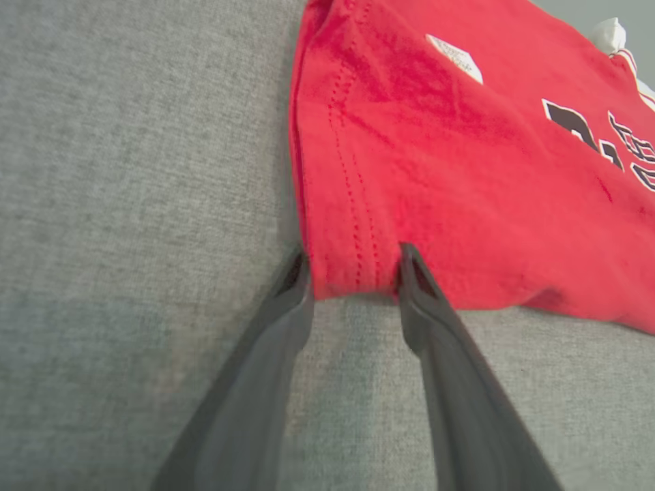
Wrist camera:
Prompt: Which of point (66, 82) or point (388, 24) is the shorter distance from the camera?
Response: Point (66, 82).

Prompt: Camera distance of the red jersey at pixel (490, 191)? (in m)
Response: 0.134 metres.

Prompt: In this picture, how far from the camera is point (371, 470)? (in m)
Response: 0.098 metres.

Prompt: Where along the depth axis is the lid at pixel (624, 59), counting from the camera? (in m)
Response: I don't see any lid in this image.

